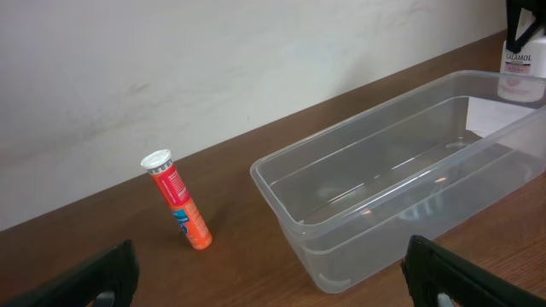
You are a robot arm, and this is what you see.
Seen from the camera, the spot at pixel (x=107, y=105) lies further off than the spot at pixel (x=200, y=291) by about 227 mm.
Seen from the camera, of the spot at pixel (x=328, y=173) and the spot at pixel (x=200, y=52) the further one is the spot at pixel (x=200, y=52).
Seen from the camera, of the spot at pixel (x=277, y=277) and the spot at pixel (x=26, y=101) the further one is the spot at pixel (x=26, y=101).
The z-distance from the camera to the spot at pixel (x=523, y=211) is 276 mm.
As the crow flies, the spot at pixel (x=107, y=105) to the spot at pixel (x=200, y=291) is 410 mm.
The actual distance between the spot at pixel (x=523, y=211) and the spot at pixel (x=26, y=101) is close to 734 mm.
